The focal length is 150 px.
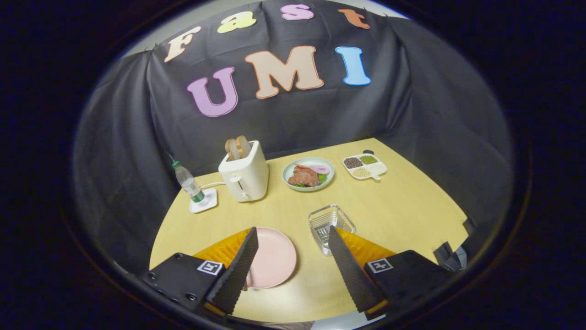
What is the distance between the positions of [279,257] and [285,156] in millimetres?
651

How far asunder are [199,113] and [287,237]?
817 mm

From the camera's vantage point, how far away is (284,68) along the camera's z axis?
1.886ft

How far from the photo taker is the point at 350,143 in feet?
2.628

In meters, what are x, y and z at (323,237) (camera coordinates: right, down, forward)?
(0.065, 0.183, 0.324)

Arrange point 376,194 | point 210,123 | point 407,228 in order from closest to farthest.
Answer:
point 407,228 → point 376,194 → point 210,123

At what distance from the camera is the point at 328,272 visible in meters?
0.260

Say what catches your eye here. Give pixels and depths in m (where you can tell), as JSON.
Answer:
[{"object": "divided tray", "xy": [365, 166], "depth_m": 0.562}, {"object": "plastic bottle", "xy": [188, 182], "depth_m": 0.453}, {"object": "pink plate", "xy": [272, 259], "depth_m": 0.312}, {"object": "yellow counter", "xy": [403, 211], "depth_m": 0.360}, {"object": "cream toaster", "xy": [243, 173], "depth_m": 0.444}, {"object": "wire cutlery holder", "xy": [322, 231]}]

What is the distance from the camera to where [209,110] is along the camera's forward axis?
0.653 meters

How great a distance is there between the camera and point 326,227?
0.350 meters

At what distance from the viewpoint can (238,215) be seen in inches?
18.47

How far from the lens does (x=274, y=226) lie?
0.415 m

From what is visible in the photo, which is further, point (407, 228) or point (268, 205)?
point (268, 205)

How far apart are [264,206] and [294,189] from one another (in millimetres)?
130

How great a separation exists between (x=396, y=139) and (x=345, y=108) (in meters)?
0.414

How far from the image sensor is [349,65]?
565mm

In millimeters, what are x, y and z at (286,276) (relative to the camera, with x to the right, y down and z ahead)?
(-23, 277, 263)

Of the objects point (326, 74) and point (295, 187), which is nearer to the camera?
point (295, 187)
